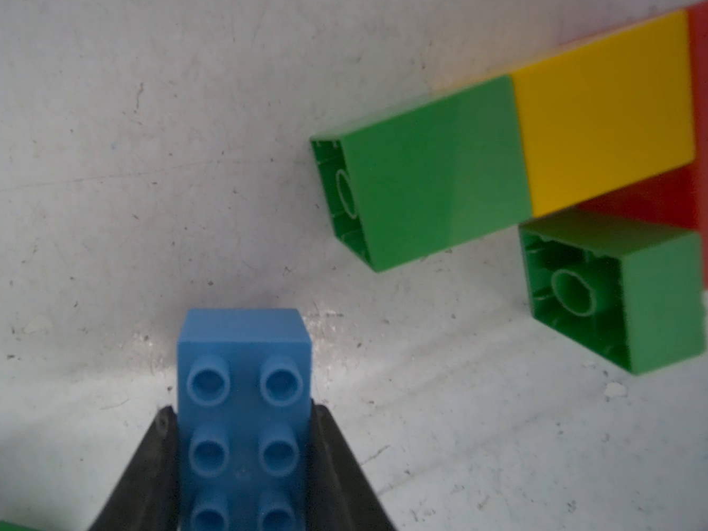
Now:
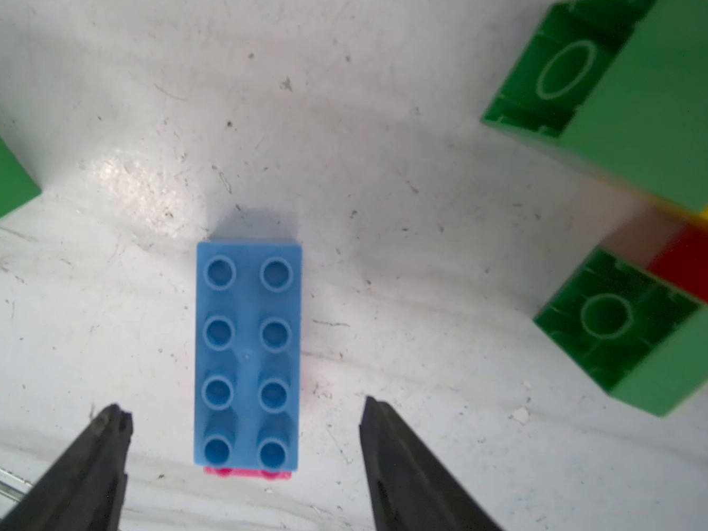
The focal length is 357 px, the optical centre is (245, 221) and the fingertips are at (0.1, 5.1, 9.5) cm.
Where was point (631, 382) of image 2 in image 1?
[637, 351]
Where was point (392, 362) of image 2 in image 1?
[455, 442]
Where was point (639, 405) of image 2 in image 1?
[672, 360]
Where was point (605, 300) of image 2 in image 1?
[561, 277]
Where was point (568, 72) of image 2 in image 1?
[349, 196]
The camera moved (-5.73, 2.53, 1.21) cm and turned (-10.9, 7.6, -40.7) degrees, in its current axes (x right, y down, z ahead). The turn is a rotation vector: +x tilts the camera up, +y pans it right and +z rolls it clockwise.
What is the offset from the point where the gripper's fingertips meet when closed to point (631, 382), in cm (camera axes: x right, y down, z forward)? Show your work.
Match in image 1: (637, 351)
Lens distortion: small
Corrected for the turn = (637, 351) rotated by (10.9, -7.6, 40.7) degrees = (399, 439)
Shift in x = 399 - 631 = -232 px
Pixels from centre = 399 - 245 = 154 px
Depth = (focal length * move right - pixels from centre * move ahead) / shift = (357 * (-5.73) - 154 * 1.21) / (-232) = (-2045.61 - 186.34) / (-232) = -2231.95 / (-232) = 9.6 cm
Right of the camera ~ 10.4 cm
Down from the camera ~ 4.1 cm
From the fingertips = (right, down, depth) - fingertips = (10.4, 4.1, 9.6) - (0.1, 5.1, 9.5) = (10.3, -1.0, 0.1) cm
Would closing now pinch that exact spot? no
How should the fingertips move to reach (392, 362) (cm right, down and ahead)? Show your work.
Match in image 1: (455, 442)
Lens distortion: small
Corrected for the turn = (455, 442) rotated by (10.9, -7.6, 40.7) degrees = (238, 410)
Shift in x = 238 - 392 = -154 px
Pixels from centre = 238 - 245 = -7 px
Depth = (focal length * move right - pixels from centre * move ahead) / shift = (357 * (-5.73) - (-7) * 1.21) / (-154) = (-2045.61 - (-8.47)) / (-154) = -2037.14 / (-154) = 13.2 cm
Right of the camera ~ 5.4 cm
Down from the camera ~ 4.9 cm
From the fingertips = (right, down, depth) - fingertips = (5.4, 4.9, 13.2) - (0.1, 5.1, 9.5) = (5.3, -0.2, 3.7) cm
Would closing now pinch that exact spot? no
